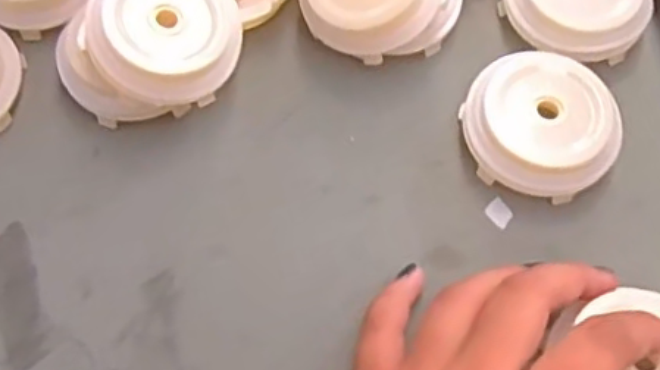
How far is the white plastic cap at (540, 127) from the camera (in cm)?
31.5
